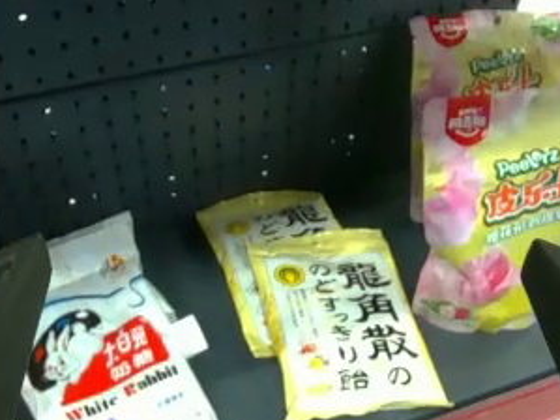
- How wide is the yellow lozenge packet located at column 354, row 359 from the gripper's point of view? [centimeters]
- 12.1 cm
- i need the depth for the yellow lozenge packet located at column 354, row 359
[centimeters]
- 48.3 cm
